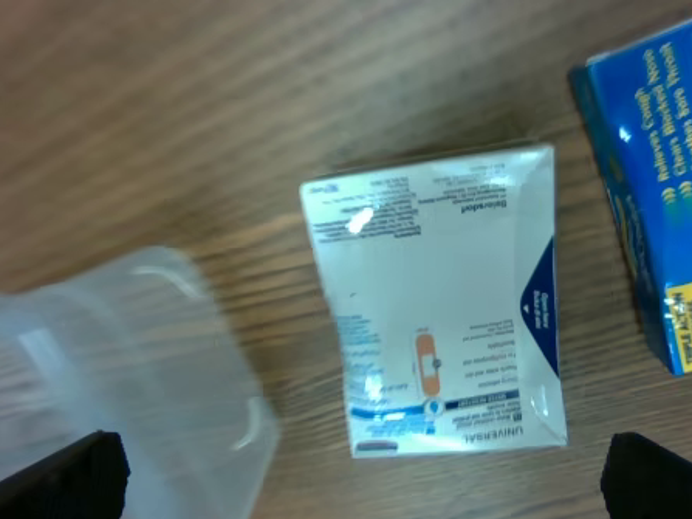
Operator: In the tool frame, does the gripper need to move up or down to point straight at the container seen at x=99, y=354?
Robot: You'd move down.
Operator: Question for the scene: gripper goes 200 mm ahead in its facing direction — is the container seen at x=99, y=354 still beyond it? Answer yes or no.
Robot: No
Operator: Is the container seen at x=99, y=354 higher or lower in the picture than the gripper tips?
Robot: In the picture, the container seen at x=99, y=354 appears higher than the gripper tips.
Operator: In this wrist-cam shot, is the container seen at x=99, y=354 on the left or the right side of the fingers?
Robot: My answer: left.
